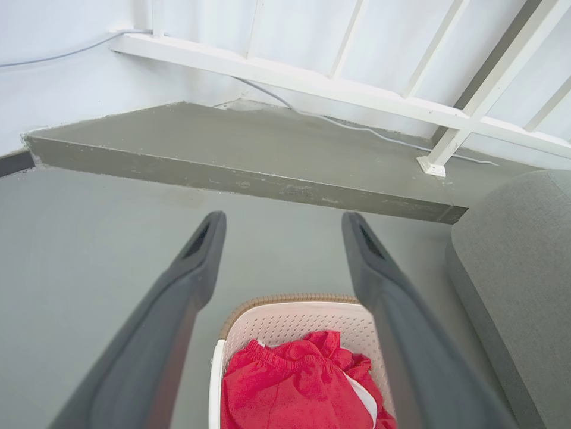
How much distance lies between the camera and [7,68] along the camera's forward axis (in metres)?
0.432

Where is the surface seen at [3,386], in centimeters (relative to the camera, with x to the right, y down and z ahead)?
(-36.6, 22.5, 34.7)

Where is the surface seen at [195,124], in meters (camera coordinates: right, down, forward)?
(-0.222, -0.224, 0.705)

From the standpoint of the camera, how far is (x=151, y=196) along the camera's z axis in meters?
0.611

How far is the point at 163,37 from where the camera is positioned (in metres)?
0.554

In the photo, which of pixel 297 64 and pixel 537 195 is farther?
pixel 297 64

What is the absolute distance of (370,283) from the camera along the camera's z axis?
7.8 cm

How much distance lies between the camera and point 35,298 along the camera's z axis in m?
0.425

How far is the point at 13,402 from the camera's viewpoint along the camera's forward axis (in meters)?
0.341

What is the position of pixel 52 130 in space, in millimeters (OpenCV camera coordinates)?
(-473, -170, 551)

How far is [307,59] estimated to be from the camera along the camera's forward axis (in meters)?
0.832

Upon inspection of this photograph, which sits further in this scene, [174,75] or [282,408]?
[174,75]

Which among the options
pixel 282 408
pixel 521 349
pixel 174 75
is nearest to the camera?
pixel 282 408

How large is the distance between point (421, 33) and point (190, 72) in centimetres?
64.6

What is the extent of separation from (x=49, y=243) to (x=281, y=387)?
17.94 inches

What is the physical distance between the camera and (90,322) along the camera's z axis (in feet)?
1.405

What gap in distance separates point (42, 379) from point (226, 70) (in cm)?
60.7

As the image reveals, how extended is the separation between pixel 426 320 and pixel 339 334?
44.5cm

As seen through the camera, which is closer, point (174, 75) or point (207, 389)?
point (207, 389)

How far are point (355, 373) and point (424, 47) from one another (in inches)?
34.14

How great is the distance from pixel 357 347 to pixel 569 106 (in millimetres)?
966

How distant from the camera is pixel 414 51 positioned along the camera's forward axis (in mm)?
836

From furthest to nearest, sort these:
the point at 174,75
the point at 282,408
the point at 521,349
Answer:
the point at 174,75
the point at 521,349
the point at 282,408
